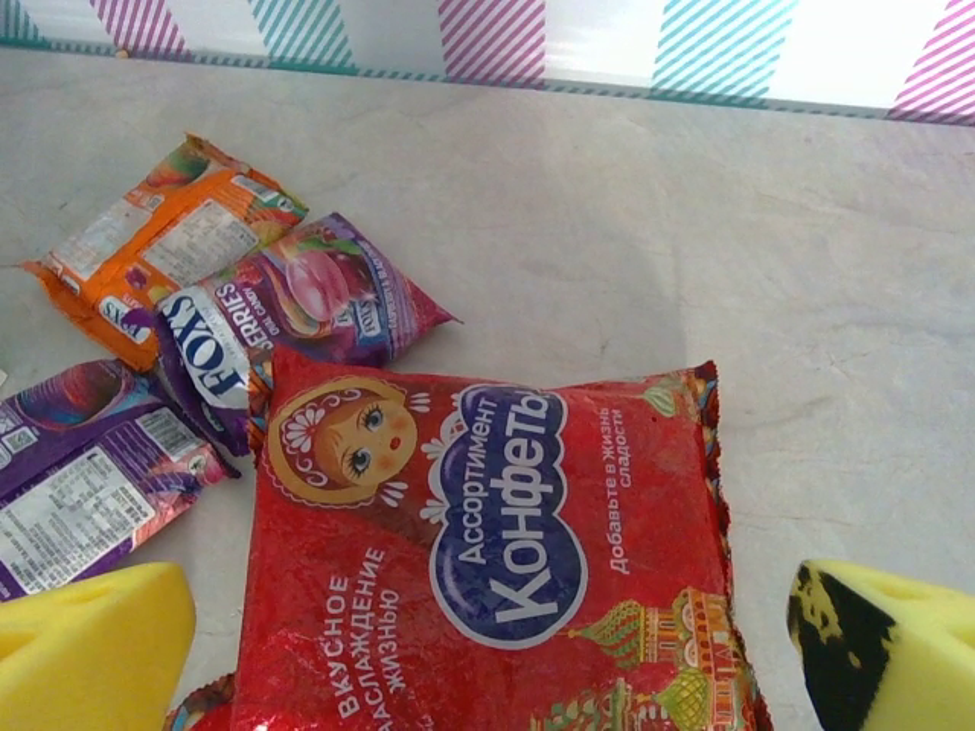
If you read the image row by row starting at the top edge, which of the orange packet located at (204, 209) or the large red packet located at (482, 555) comes up first?
(a) the orange packet (b) the large red packet
(a)

Pick false or true: the small purple packet located at (102, 465) is to the right of the large red packet located at (482, 555).
(a) true (b) false
(b)

Would the right arm have the shorter reach to the orange packet located at (204, 209), if arms stood at the photo's left and right edges?
(a) no (b) yes
(a)

Would it be wrong to say the orange packet located at (204, 209) is in the left half of the picture?
(a) yes (b) no
(b)

If we want the small purple packet located at (102, 465) and the large red packet located at (482, 555) less likely to touch, which way should the small purple packet located at (102, 465) be nudged sideways in the picture, right or left?
(a) left (b) right
(a)

